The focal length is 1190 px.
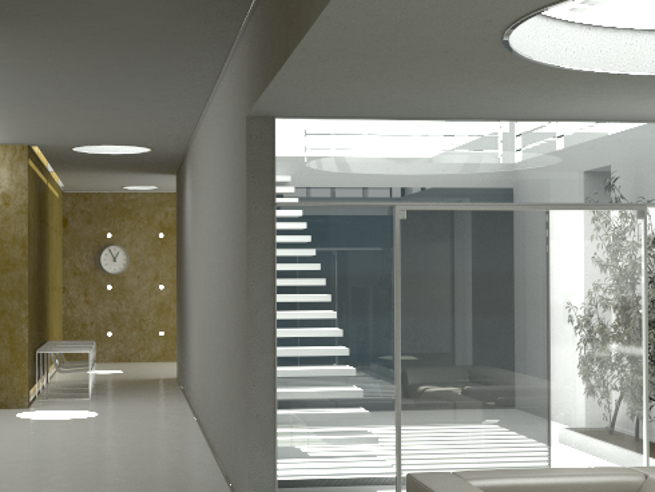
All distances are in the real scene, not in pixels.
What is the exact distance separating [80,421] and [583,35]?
8648mm

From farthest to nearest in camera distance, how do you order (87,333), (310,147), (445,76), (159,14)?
(87,333), (310,147), (159,14), (445,76)

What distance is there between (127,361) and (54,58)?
14.2 metres

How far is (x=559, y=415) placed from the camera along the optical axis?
824 cm

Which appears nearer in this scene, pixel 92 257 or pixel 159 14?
pixel 159 14

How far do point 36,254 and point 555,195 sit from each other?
9.57 metres

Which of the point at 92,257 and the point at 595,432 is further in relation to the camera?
the point at 92,257

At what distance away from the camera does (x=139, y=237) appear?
2274cm

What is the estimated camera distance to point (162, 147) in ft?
50.0

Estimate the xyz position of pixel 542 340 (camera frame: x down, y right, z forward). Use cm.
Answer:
(65, 148, 823)

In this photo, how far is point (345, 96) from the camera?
7177 millimetres

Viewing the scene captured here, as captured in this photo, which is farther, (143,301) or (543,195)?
(143,301)

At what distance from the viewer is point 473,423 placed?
814 cm

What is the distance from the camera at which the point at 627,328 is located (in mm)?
8341

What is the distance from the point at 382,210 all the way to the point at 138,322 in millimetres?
15222

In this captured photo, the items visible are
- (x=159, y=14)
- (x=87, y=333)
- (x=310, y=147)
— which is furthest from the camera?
(x=87, y=333)

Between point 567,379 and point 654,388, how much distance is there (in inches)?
78.2

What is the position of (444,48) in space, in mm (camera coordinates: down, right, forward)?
(-941, 556, 5705)

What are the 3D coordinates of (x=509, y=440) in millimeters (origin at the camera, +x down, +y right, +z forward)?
(1335, 1250, 8181)

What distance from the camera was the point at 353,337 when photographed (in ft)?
26.4

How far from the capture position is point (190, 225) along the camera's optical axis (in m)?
14.9

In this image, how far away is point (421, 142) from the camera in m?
8.18

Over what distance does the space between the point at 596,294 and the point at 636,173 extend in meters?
0.91
